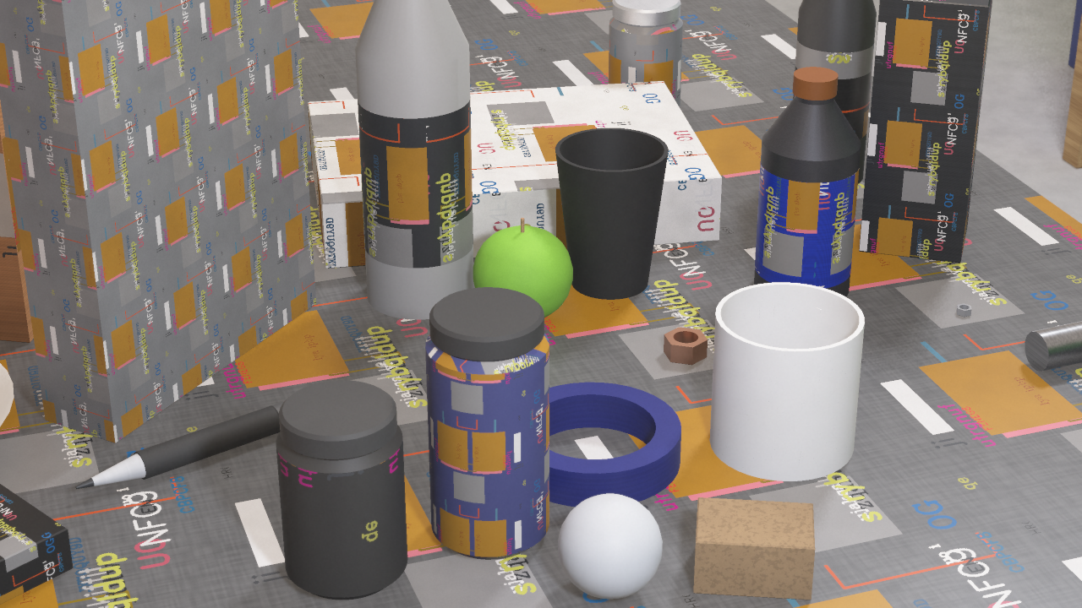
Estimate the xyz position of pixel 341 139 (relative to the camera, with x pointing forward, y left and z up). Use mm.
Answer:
(1487, 154, 127)

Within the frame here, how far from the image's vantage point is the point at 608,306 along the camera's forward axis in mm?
1353

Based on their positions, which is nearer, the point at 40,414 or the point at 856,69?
the point at 40,414

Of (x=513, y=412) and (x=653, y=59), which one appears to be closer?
(x=513, y=412)

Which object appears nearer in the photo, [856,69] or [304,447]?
[304,447]

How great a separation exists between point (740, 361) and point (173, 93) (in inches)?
14.83

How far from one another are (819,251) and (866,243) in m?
0.11

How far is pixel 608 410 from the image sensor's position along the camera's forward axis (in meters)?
1.20

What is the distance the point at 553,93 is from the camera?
157.4cm

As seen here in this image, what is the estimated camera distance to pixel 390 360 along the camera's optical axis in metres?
1.28

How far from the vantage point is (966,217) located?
1.42 metres

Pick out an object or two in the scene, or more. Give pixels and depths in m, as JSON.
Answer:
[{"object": "box", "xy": [754, 548], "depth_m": 1.033}, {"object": "mug", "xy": [782, 388], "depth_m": 1.122}]

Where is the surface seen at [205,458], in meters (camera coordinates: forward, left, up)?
(1.175, 0.205, -0.095)

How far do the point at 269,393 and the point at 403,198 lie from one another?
0.16 meters

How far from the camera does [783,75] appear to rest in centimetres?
175.7

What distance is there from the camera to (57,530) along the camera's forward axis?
1.06 m

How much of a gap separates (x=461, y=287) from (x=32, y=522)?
38.0 centimetres

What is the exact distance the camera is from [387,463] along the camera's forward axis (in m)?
1.01
